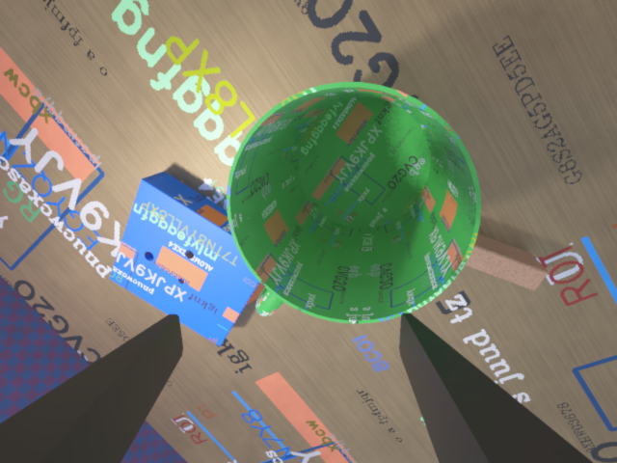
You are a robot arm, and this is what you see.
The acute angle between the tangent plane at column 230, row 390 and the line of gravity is 90 deg.
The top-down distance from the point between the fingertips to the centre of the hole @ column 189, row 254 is 10.5cm.
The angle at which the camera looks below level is 65 deg.
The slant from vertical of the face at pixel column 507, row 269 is 90 deg.
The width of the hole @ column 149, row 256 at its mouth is 0.7cm.
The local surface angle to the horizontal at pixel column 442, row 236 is 89 deg.
